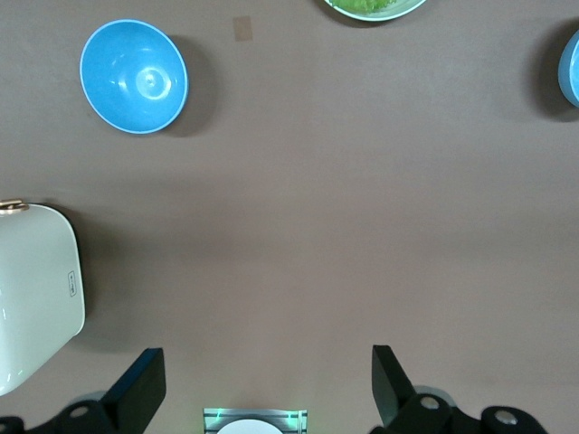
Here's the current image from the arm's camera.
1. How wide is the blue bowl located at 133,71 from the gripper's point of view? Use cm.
13.5 centimetres
